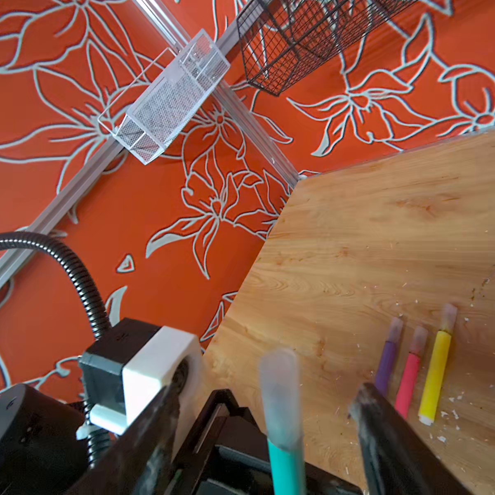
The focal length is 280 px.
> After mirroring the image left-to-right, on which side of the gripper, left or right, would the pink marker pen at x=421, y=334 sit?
left
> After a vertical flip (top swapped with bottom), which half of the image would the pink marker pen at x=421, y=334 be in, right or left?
right
